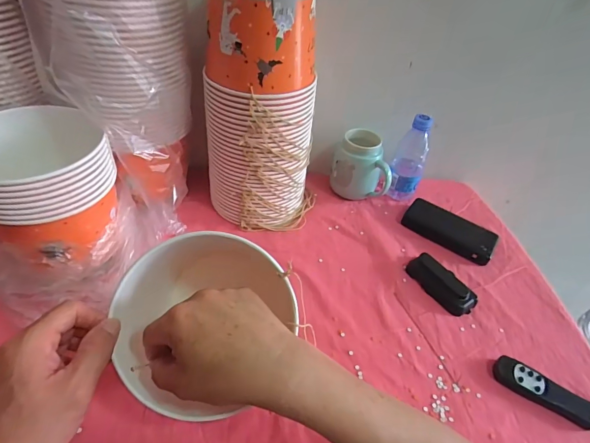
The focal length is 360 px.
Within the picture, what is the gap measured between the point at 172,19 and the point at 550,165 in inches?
29.41

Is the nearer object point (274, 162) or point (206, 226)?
point (274, 162)

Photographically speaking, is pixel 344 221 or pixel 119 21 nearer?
pixel 119 21

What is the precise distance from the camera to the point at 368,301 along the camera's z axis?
0.53m

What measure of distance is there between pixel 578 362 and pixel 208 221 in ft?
1.90

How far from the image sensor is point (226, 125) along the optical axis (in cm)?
51.5

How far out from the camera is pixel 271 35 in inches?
16.97

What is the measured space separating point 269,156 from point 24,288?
0.35m

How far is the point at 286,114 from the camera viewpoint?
0.50m

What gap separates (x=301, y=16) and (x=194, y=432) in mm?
488

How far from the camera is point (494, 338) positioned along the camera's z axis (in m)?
0.51

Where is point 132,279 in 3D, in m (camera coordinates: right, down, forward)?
(-0.146, 0.052, 0.328)

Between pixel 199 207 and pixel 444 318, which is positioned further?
pixel 199 207

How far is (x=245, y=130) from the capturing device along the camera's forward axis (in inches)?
19.59

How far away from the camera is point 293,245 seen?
59.2 cm

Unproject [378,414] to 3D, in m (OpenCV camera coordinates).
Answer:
(0.063, 0.146, 0.276)

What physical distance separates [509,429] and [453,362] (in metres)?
0.09

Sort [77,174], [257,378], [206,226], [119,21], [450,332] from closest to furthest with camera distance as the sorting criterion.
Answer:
[257,378]
[119,21]
[77,174]
[450,332]
[206,226]

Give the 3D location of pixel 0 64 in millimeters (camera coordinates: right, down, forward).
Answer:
(-358, -191, 444)

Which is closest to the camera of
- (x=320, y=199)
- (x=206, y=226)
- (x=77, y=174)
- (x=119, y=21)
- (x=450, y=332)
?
(x=119, y=21)

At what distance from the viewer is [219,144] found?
55.1 centimetres

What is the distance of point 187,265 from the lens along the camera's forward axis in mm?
457

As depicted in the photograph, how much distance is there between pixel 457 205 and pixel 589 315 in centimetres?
71.3
